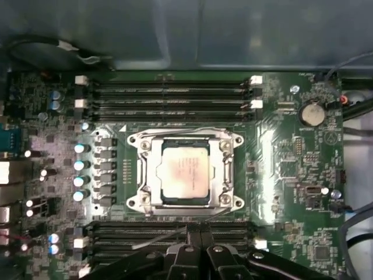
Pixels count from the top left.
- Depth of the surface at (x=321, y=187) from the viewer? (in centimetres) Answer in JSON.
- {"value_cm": 19.3}
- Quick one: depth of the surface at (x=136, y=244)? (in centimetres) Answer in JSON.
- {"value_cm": 19.5}
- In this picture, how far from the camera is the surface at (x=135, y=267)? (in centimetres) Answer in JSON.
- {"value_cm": 9.4}
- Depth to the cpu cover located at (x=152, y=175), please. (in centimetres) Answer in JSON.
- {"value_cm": 19.9}
